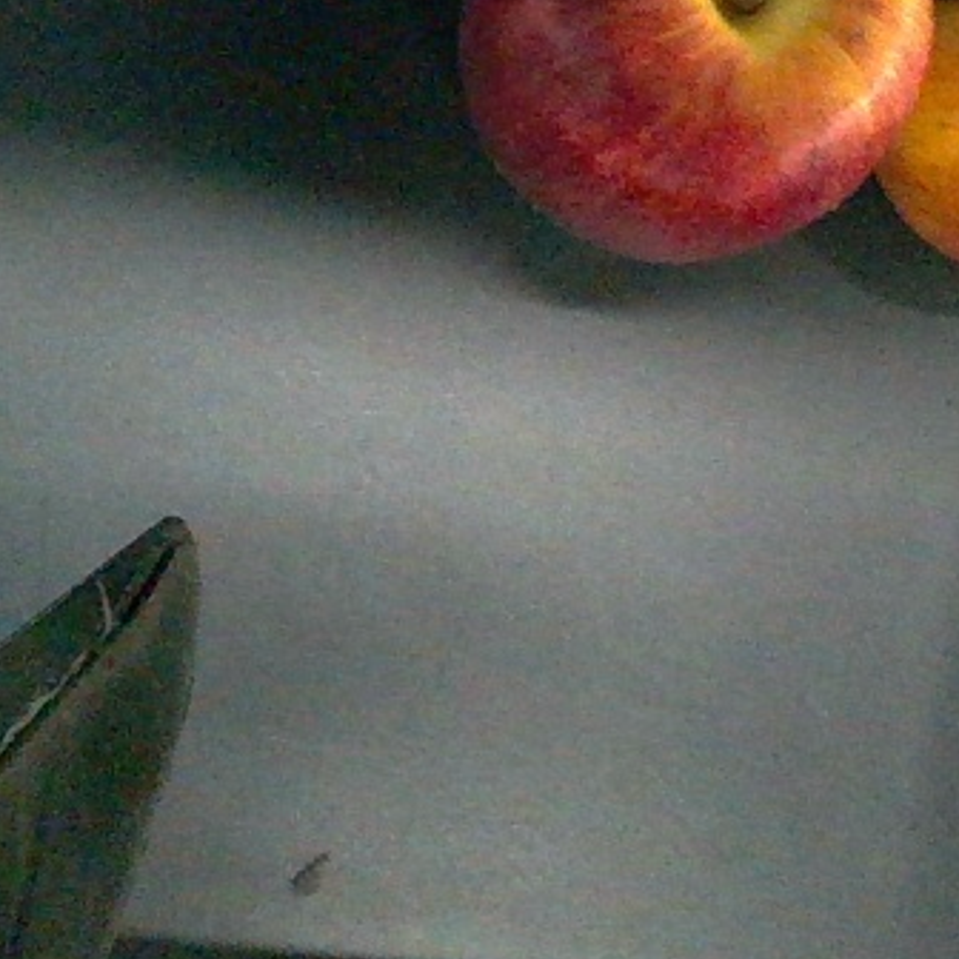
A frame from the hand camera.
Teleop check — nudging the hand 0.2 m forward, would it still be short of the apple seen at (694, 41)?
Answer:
no
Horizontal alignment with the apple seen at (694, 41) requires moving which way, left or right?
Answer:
right
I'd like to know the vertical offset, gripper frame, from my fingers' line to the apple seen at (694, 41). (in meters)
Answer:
0.019 up
